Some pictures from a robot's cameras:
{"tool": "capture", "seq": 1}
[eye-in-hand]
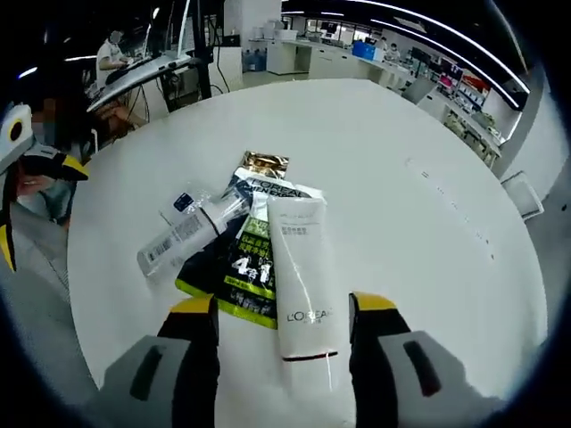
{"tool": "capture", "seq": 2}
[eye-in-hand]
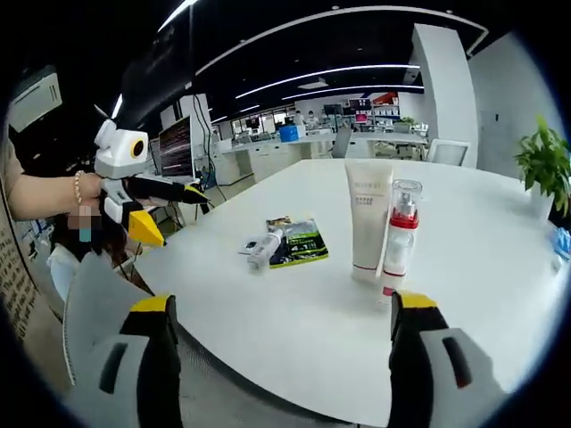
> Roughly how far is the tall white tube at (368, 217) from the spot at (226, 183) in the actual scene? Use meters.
Approx. 3.923 metres
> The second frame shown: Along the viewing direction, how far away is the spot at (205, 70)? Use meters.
Approx. 2.886 metres
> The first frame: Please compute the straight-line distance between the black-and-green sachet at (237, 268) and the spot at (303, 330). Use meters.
Approx. 0.081 metres
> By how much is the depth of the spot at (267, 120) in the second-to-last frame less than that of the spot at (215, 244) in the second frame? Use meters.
0.141 metres
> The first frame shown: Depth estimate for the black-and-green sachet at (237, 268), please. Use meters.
Approx. 0.161 metres
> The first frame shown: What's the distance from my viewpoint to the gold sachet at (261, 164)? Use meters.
Approx. 0.244 metres
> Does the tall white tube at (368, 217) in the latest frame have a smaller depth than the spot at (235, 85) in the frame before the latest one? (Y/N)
Y
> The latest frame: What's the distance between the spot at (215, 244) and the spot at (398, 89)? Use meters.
Approx. 6.989 metres
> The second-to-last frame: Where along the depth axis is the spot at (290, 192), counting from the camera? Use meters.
Approx. 0.217 metres
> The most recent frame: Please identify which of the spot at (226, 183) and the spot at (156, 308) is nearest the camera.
The spot at (156, 308)
